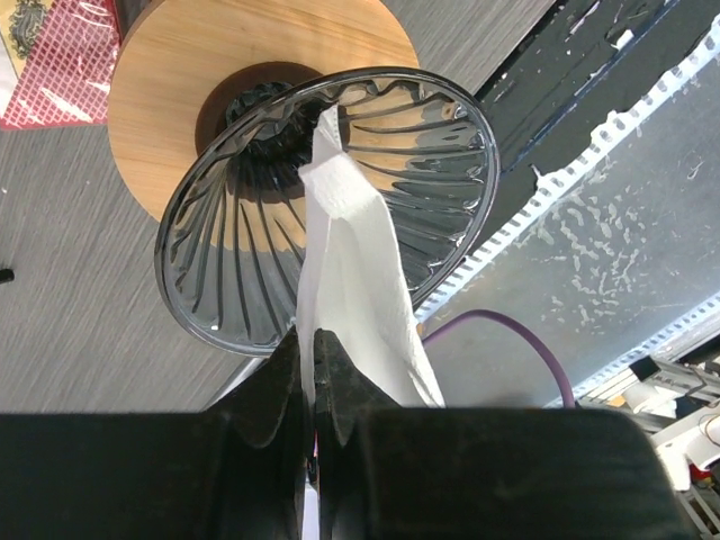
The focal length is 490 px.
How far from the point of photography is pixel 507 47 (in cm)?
29.4

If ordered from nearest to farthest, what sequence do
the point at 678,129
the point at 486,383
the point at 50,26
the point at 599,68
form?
the point at 50,26 → the point at 599,68 → the point at 678,129 → the point at 486,383

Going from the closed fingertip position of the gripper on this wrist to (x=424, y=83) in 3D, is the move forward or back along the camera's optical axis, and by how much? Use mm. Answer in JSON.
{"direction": "back", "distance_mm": 26}

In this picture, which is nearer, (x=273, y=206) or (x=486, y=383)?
(x=273, y=206)

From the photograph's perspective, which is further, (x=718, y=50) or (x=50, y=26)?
(x=718, y=50)

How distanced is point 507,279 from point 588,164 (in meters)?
0.123

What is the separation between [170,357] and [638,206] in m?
0.422

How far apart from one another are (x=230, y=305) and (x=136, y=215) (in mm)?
175

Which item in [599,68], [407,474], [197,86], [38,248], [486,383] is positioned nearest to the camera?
[407,474]

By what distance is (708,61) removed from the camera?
34.3cm

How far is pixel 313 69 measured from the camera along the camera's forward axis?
0.554ft

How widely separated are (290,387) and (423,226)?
0.327 ft

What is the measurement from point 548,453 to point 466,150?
127 mm

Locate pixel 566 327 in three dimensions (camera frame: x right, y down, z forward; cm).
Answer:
(22.8, 6.5, 56.0)

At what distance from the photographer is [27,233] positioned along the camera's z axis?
0.929 ft

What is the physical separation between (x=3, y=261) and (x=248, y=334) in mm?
230

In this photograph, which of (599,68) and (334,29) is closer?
(334,29)

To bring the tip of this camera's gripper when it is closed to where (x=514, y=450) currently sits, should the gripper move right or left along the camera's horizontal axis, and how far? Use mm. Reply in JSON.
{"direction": "right", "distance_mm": 26}

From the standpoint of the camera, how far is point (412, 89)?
0.126 m

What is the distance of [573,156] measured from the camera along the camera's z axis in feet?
1.213

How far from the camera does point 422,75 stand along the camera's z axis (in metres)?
0.120

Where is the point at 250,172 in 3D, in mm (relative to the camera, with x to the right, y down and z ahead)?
(-44, -39, 193)

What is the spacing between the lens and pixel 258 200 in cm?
19.7

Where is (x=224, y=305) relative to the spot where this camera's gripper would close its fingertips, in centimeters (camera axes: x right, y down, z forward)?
(-3.0, -0.7, 1.0)

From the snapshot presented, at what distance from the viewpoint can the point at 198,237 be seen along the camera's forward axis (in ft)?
0.444

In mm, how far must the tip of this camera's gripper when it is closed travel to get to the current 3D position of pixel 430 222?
60

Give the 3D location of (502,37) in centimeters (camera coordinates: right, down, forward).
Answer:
(8.2, -13.4, 28.9)
